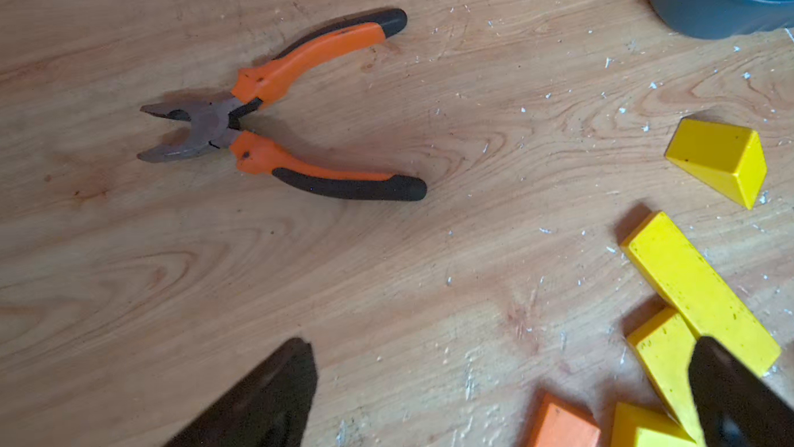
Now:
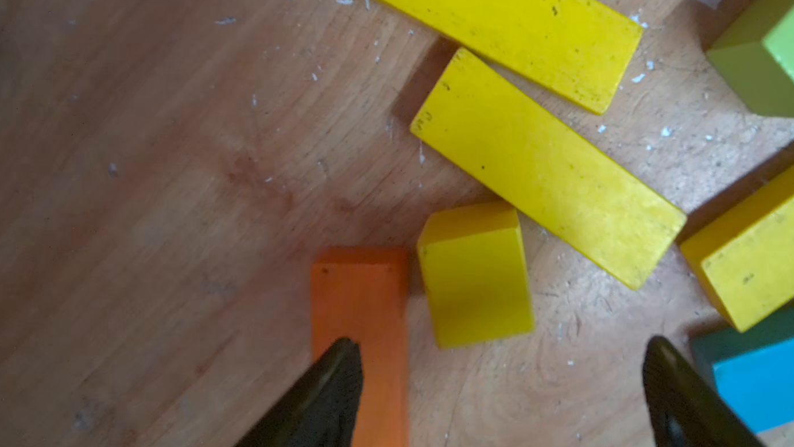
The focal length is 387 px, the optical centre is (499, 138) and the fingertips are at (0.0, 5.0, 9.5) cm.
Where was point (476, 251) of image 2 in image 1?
out of view
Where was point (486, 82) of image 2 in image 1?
[686, 339]
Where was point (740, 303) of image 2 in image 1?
out of view
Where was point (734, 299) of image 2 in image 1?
out of view
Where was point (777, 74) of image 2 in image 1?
out of view
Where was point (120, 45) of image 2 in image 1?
[487, 217]
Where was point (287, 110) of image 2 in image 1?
[556, 294]
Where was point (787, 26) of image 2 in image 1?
out of view
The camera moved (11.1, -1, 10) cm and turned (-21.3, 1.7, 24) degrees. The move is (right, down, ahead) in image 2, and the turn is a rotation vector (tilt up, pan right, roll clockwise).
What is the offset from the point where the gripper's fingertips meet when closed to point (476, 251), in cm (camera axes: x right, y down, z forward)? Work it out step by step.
Match in image 1: out of view, so can't triangulate
Depth: about 11.1 cm
Right of the camera: about -0.6 cm
Down from the camera: about 3.0 cm
Offset = (right, down, depth) - fingertips = (-0.6, 3.0, 11.1) - (0.0, 5.0, 9.5) = (-0.6, -2.0, 1.6) cm
If I closed now, would that point be between the fingertips? no
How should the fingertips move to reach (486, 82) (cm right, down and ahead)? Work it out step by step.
Match in image 1: (686, 339)
Lens distortion: small
With the camera's turn undone = (686, 339) rotated by (21.3, -1.7, -24) degrees = (690, 102)
Disparity in x = 690 - 486 = 204 px
Pixels from centre = 690 - 499 = 191 px
Depth = (focal length * move right - pixels from centre * move ahead) / disparity = (387 * 11.1 - 191 * 10) / 204 = (4295.7 - 1910) / 204 = 2385.7 / 204 = 11.7 cm
Right of the camera = (x - centre x) * depth / focal length = (486 - 499) * 11.7 / 387 = -0.4 cm
Down from the camera = (y - centre y) * depth / focal length = (82 - 138) * 11.7 / 387 = -1.7 cm
Offset = (right, down, depth) - fingertips = (-0.4, -1.7, 11.7) - (0.0, 5.0, 9.5) = (-0.4, -6.7, 2.2) cm
If I closed now, would that point be between the fingertips? no
